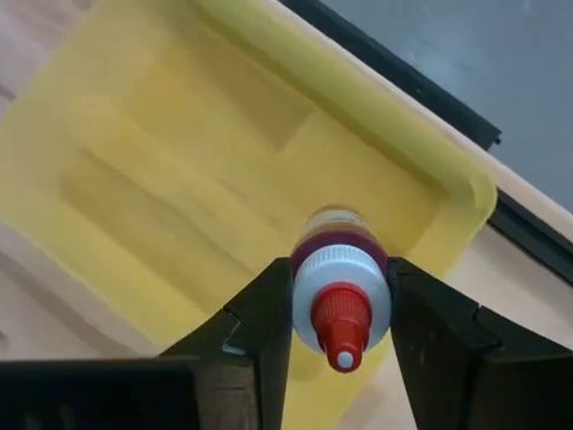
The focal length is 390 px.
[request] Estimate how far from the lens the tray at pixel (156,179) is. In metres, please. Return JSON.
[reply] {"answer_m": 0.290}
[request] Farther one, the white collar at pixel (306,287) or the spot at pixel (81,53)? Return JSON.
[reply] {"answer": "spot at pixel (81,53)"}
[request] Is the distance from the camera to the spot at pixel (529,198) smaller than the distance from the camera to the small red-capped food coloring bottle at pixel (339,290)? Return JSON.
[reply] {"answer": false}
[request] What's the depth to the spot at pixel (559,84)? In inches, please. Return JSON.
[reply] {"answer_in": 43.2}
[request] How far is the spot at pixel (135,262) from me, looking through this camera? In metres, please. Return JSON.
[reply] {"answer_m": 0.287}
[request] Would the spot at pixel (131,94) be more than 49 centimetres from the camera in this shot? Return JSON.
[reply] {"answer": false}
